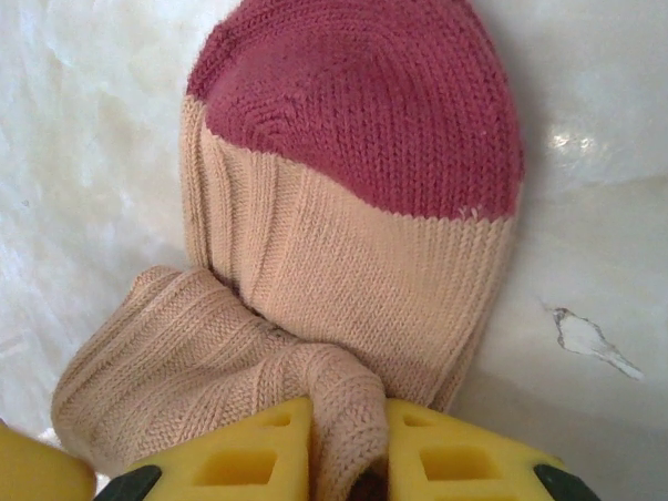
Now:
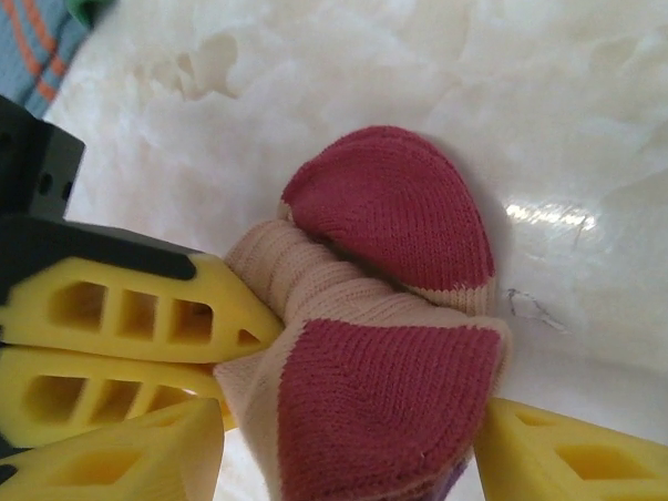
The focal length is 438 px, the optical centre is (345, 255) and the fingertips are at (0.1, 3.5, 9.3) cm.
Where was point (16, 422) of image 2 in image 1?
out of view
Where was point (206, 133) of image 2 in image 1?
[126, 48]
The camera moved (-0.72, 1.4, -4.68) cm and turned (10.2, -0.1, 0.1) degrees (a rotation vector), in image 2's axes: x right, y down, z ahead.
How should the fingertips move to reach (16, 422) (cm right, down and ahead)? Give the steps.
Match in image 1: out of view, so can't triangulate
Depth ≈ 9.0 cm
Right of the camera ≈ -6.9 cm
Down from the camera ≈ 3.5 cm
Offset = (right, down, depth) - fingertips = (-6.9, 3.5, 9.0) - (0.1, 3.5, 9.3) = (-7.0, 0.0, -0.3) cm
Between the fingers? no
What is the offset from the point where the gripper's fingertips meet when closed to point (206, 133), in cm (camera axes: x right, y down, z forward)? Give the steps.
Match in image 1: (126, 48)
Lens distortion: small
Without the rotation = (126, 48) rotated by (-10.2, 0.1, -0.1) degrees = (141, 137)
Shift in x = 141 - 206 = -65 px
Pixels from centre = 141 - 345 = -204 px
Depth = (focal length · move right - pixels from centre · move ahead) / shift = (438 · (-0.72) - (-204) · (-4.68)) / (-65) = (-315.36 - 954.72) / (-65) = -1270.08 / (-65) = 19.5 cm
Right of the camera = (x - centre x) · depth / focal length = (206 - 345) · 19.5 / 438 = -6.2 cm
Down from the camera = (y - centre y) · depth / focal length = (133 - 255) · 19.5 / 438 = -5.4 cm
Offset = (right, down, depth) - fingertips = (-6.2, -5.4, 19.5) - (0.1, 3.5, 9.3) = (-6.3, -8.9, 10.2) cm
Between the fingers? no
